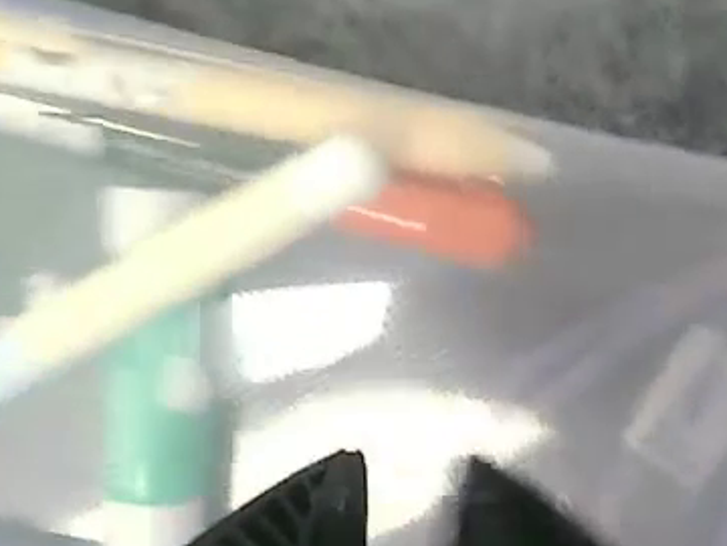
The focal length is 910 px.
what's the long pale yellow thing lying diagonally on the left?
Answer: It's a blurry stick-shaped object with a whitish rounded end, possibly a pen or marker.
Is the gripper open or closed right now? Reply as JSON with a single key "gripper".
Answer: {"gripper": "open"}
How far would I have to move to get from the point @ (629, 253) to pixel (404, 367) in a straight line? (in mm) No need to be exact. Leave out the unit.
Answer: 54
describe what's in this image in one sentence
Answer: A blurry wrist-camera view of a shiny, pale surface with several elongated items on it, including a pale yellow stick-like one, a green and white one and a red-orange one, with dark gripper tips at the bottom.
